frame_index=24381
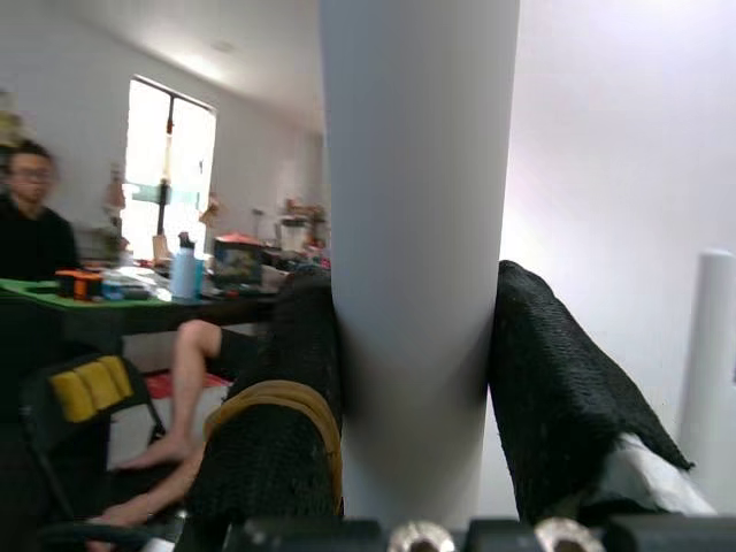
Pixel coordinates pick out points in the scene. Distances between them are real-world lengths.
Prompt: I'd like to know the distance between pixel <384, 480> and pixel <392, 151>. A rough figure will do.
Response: Around 2 in.

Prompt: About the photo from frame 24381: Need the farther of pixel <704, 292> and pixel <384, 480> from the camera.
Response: Looks like pixel <704, 292>.

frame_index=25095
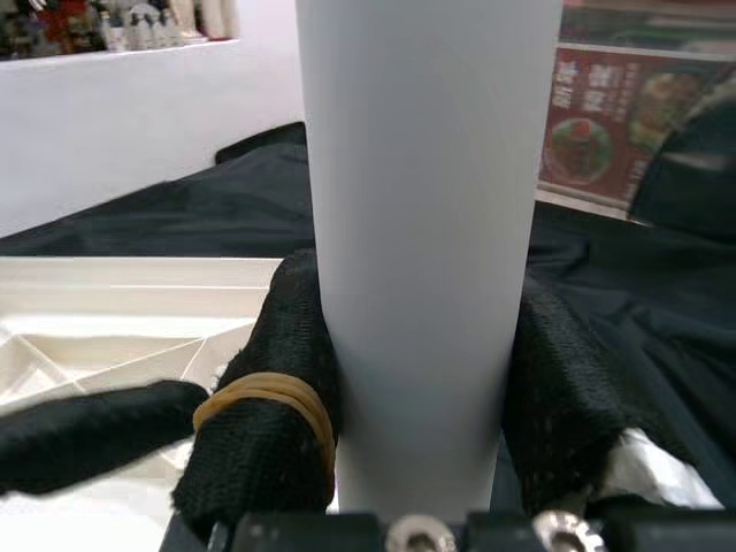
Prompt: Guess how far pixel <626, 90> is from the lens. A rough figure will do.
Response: Approximately 22 in.

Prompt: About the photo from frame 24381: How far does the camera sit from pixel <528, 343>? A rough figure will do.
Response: Roughly 3 in from the viewpoint.

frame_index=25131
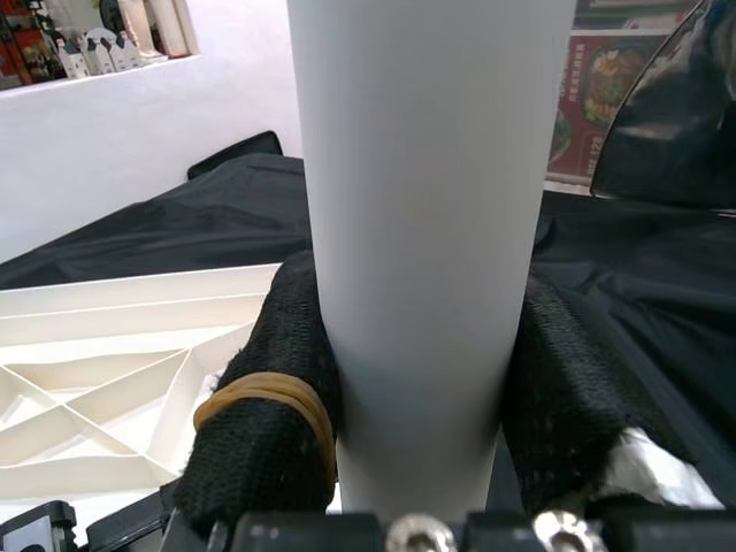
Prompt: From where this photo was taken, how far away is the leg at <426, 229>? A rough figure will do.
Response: Maybe 2 in.

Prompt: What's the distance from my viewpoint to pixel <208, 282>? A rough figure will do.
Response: Around 17 in.

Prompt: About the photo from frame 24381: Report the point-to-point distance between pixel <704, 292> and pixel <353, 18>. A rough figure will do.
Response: It's about 19 in.

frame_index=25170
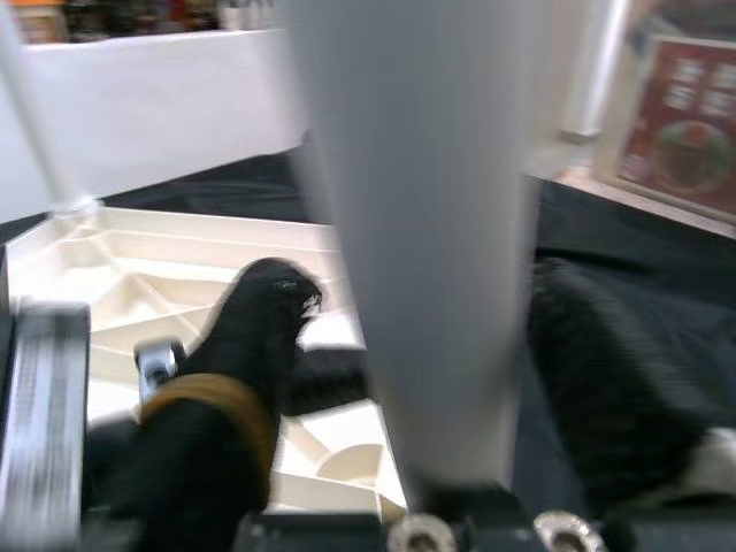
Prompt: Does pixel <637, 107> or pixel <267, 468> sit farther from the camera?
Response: Pixel <637, 107> is the farther one.

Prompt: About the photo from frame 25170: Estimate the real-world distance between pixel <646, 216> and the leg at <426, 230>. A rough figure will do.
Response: 25 in

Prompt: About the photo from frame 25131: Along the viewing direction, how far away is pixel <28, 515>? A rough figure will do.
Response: Estimated at 6 in.

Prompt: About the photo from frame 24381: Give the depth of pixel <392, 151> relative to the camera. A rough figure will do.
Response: It's 3 in away.

